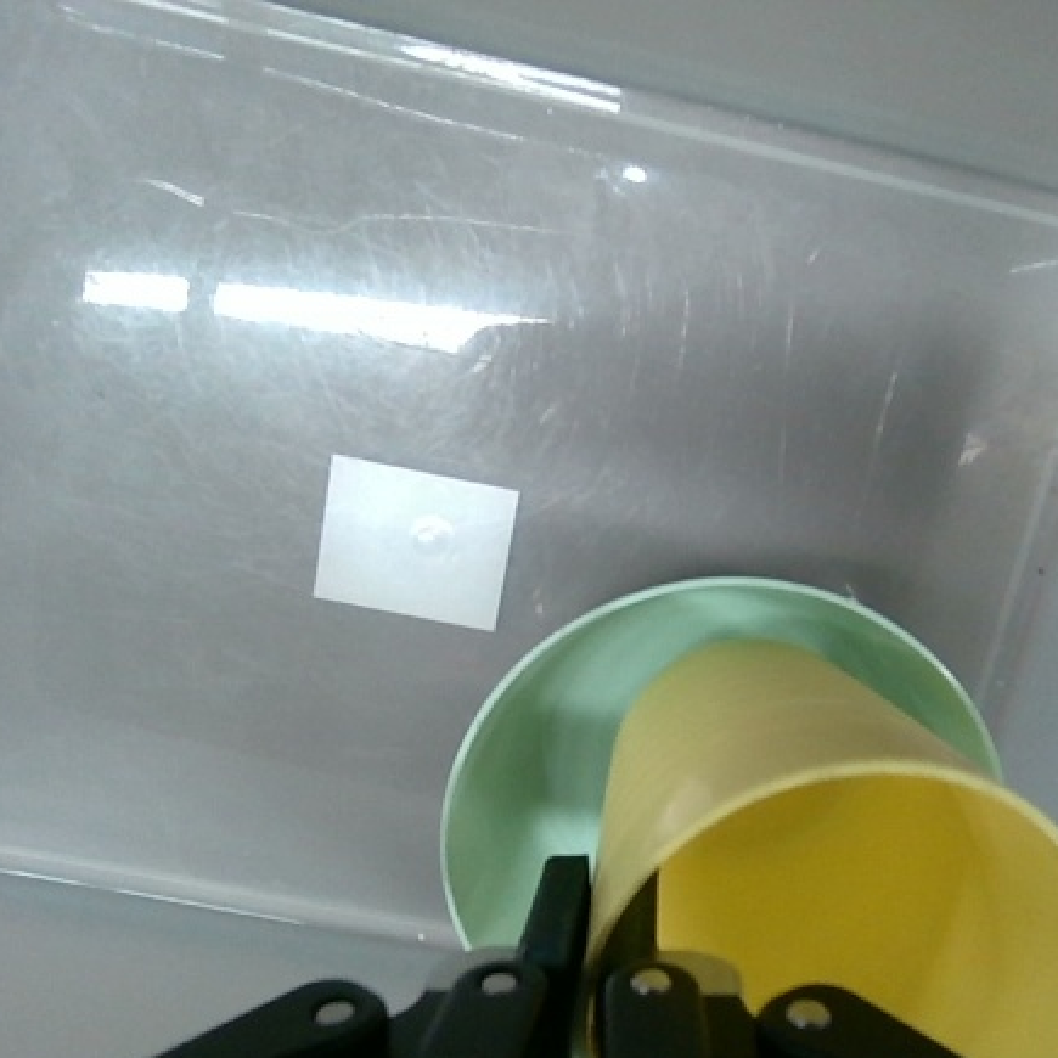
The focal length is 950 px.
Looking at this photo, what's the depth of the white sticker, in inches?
9.0 in.
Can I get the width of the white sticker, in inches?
1.8 in.
